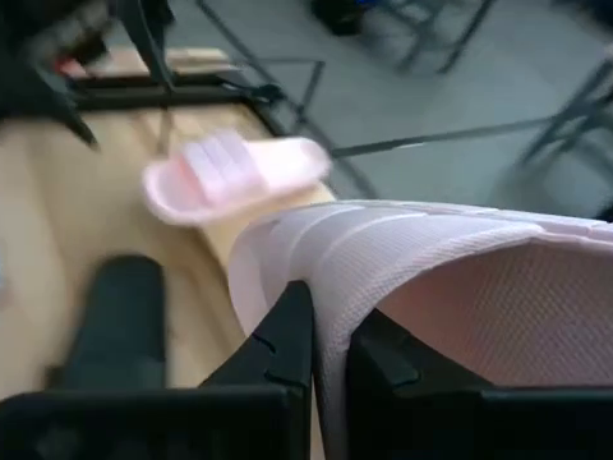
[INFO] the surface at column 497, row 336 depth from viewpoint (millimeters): 134
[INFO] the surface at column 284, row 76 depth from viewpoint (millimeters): 2731
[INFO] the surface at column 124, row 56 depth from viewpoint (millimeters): 709
